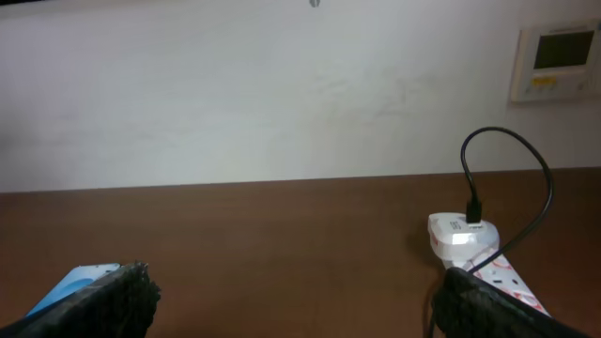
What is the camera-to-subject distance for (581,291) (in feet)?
1.067

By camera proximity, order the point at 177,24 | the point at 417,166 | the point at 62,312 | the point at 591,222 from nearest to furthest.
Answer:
the point at 62,312, the point at 591,222, the point at 177,24, the point at 417,166

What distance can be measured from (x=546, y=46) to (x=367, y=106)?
12.25 inches

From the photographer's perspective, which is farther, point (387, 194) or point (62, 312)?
point (387, 194)

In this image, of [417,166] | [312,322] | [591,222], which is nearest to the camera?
[312,322]

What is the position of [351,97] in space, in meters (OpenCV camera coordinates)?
(0.103, -0.136, 0.584)

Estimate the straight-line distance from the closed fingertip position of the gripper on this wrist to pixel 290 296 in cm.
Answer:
29.1

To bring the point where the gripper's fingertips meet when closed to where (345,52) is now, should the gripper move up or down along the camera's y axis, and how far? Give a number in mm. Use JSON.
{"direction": "up", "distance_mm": 245}

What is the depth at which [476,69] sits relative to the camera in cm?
54.6

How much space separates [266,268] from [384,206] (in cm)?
23.9

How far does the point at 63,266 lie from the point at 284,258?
333mm

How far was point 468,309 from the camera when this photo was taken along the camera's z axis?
0.078 m

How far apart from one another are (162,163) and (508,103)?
0.709 m

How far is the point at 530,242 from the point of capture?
404 mm

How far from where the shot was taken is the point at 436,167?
62.6 cm

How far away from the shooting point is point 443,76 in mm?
555

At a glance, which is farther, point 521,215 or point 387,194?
point 387,194

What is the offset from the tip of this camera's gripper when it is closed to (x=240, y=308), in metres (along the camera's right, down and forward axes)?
(-0.065, 0.127, 0.255)

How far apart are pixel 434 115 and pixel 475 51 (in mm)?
129

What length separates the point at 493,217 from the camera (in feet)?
1.539

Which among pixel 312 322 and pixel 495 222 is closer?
pixel 312 322

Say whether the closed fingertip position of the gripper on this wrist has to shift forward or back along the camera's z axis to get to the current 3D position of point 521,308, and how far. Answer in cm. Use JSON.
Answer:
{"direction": "back", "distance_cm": 2.8}

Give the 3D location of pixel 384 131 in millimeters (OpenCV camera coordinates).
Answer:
(172, -72, 605)

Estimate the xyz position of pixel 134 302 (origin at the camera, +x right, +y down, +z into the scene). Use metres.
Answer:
(-0.047, 0.039, 0.086)

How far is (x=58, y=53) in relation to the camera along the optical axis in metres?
0.595

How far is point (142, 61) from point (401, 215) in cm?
55.8

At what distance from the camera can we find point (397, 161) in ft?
2.061
